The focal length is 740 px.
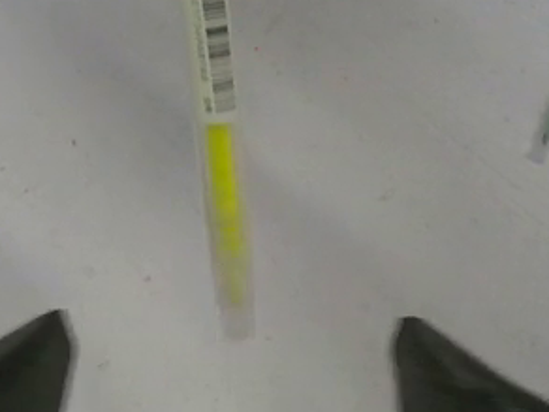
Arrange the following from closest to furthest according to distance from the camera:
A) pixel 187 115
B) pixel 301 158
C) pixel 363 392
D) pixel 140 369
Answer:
pixel 363 392 → pixel 140 369 → pixel 301 158 → pixel 187 115

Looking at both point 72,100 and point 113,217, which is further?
point 72,100

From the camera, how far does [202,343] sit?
32.6 cm

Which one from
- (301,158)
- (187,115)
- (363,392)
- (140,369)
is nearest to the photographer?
(363,392)

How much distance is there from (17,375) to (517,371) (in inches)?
8.78

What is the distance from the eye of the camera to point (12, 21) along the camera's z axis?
1.466ft

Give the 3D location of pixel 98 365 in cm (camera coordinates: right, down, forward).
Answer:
(-8.1, 7.4, 33.3)

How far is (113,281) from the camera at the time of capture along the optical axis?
351 mm

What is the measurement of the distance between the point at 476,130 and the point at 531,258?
67 millimetres

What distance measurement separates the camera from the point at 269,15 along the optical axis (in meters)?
0.399

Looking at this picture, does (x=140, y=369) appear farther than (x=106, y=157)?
No

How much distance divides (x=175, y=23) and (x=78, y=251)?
0.139 metres

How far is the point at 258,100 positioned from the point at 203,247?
0.270 ft

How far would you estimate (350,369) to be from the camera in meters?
0.305

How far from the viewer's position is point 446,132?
0.343m

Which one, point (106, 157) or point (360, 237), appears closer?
point (360, 237)

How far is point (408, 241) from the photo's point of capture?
1.063 feet

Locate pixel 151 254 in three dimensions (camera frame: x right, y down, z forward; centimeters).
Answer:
(-5.9, 2.4, 35.2)

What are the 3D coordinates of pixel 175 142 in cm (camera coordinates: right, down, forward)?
(-5.0, -3.2, 37.8)

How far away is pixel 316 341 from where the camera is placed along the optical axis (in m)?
0.314

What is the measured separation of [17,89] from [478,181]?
0.260 m

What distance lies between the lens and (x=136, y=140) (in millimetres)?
385

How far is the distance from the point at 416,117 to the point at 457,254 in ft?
0.237
